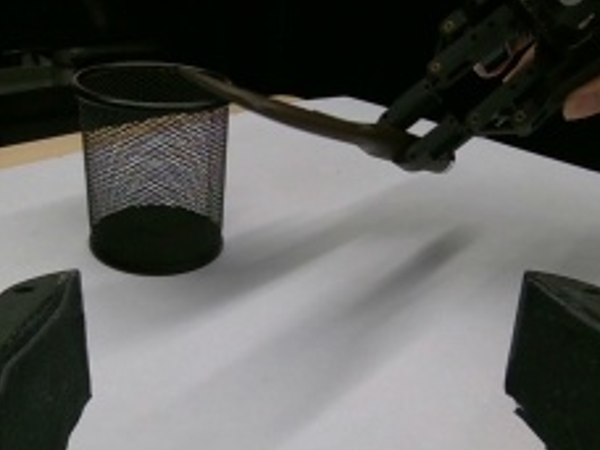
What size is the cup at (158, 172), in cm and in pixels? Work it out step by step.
Actual size ≈ 12.5 cm
Opposite edges: (148, 65), (168, 272)
Size in pixels = √((168 - 148)² + (272 - 65)²) = 208 px
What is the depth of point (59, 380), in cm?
9.1
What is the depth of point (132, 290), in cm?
31.9
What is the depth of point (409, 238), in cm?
40.1
